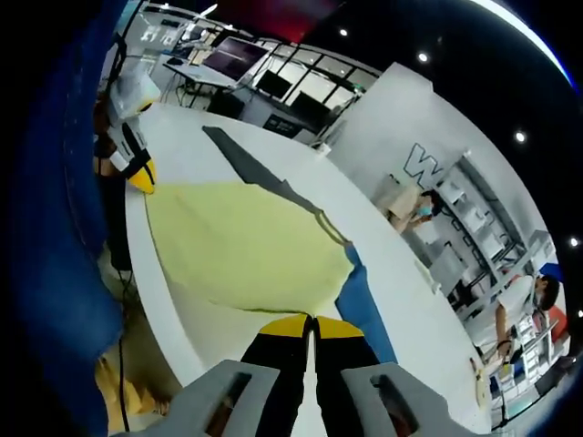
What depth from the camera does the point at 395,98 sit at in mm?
2258

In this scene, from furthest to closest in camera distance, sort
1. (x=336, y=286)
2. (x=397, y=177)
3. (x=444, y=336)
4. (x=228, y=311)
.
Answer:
(x=397, y=177) → (x=444, y=336) → (x=336, y=286) → (x=228, y=311)

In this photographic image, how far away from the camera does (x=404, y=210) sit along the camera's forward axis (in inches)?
58.99

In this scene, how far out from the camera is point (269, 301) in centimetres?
25.7

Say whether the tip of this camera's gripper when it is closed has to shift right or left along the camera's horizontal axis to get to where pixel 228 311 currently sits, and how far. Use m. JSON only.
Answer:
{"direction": "left", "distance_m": 0.103}

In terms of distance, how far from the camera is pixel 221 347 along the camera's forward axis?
17.6 cm

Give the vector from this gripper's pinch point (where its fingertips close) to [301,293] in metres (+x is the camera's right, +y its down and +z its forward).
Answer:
(-0.012, 0.048, 0.177)

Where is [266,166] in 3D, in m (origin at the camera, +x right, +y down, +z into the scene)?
(-0.111, -0.197, 0.568)

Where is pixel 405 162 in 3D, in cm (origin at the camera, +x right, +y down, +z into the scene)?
(152.1, -100.0, 245.7)

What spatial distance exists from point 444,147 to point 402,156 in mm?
709

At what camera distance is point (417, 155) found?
2.334 metres

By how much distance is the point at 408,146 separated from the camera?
2.374 m

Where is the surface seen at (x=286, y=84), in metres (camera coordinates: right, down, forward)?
(-0.256, -2.310, 2.428)

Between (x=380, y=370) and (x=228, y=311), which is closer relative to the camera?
(x=380, y=370)

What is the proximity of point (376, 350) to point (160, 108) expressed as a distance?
35.68 inches

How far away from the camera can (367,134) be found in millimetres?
2635

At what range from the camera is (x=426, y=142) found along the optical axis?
7.222ft

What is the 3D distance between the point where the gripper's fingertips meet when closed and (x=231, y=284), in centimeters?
15.7

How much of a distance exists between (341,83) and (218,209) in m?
3.972

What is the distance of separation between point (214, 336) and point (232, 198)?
262mm

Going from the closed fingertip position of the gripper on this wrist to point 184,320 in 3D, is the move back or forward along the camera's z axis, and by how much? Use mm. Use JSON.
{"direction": "forward", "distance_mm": 43}

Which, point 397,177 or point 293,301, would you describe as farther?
point 397,177

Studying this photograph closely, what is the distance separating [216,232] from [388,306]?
0.446 meters

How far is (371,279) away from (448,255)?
154.7 cm

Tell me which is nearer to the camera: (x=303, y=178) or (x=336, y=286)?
(x=336, y=286)

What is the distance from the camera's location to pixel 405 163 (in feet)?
8.065

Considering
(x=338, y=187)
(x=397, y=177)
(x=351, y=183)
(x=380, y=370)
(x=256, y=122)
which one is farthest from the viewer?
(x=397, y=177)
